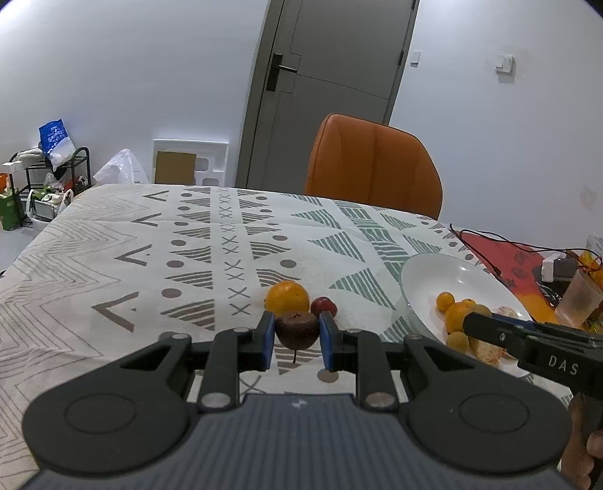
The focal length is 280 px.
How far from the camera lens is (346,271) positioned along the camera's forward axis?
1.088 ft

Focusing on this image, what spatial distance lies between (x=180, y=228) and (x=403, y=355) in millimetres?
323

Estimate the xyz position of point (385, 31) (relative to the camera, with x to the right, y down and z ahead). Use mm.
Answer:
(545, -1382, 1294)

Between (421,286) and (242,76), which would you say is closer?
(421,286)

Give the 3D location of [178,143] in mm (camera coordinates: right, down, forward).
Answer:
(-707, -638, 1456)

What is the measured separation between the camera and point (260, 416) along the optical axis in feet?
0.177

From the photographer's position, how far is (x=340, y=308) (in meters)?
0.276

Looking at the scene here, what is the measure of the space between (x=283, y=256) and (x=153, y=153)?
1.515 meters

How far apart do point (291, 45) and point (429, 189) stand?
1181 mm

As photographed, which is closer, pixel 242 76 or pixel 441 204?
pixel 441 204

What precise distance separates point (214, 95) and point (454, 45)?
53.37 inches

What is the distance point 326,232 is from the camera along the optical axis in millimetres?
412

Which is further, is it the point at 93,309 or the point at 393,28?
the point at 393,28

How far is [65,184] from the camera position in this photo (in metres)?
1.255

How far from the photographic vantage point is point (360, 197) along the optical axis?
0.808 metres

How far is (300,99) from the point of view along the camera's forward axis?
4.883 feet

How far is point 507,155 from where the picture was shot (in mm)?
814

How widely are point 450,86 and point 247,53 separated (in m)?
1.106

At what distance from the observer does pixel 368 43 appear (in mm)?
1336

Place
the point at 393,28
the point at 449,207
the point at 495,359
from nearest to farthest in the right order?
the point at 495,359, the point at 449,207, the point at 393,28

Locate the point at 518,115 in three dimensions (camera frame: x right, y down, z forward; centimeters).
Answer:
(83.8, -51.8, 72.6)

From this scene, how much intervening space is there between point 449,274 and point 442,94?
4.206 feet

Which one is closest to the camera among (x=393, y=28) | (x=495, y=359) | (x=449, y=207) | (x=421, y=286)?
(x=495, y=359)
